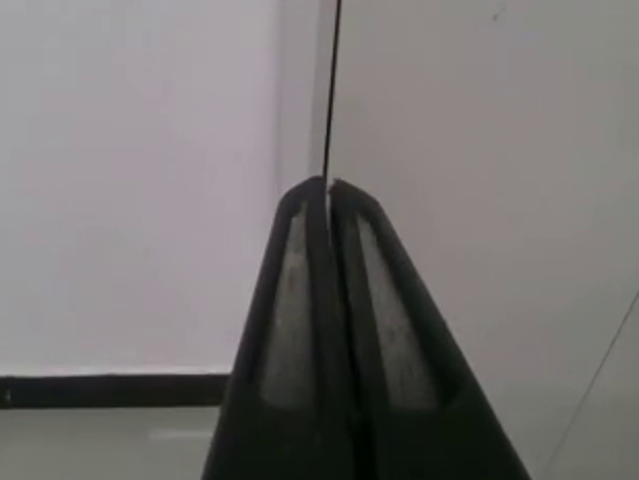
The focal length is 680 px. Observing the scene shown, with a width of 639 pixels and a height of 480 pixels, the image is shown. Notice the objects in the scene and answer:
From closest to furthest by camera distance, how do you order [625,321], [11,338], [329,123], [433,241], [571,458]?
[329,123] → [433,241] → [625,321] → [571,458] → [11,338]

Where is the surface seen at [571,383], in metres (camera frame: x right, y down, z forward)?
(0.234, 0.135, 0.647)

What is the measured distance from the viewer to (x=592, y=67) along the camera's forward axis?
1.396 ft

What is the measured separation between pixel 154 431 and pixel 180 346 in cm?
14.7

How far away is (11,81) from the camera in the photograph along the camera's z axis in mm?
696

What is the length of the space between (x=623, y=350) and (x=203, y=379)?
605mm

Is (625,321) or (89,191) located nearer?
(625,321)

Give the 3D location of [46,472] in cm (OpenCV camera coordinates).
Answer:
(-39.9, 33.9, 94.8)

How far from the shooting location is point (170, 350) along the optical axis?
97.8 centimetres

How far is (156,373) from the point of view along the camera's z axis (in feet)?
3.277

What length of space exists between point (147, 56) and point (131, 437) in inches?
23.03

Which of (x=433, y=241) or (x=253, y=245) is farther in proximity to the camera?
(x=253, y=245)

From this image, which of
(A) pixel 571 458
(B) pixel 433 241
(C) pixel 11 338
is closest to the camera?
(B) pixel 433 241

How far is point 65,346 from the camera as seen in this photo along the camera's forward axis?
950 millimetres

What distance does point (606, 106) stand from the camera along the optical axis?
44.7cm

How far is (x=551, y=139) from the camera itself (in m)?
0.457

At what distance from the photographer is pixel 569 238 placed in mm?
520

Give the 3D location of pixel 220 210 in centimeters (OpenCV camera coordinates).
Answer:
(-12.6, -3.7, 82.8)

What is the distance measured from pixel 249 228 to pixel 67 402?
16.80 inches

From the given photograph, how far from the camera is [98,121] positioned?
2.410 ft

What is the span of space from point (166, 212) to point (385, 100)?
0.469m

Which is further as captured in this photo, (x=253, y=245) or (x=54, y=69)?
(x=253, y=245)

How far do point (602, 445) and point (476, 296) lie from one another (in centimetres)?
30.7
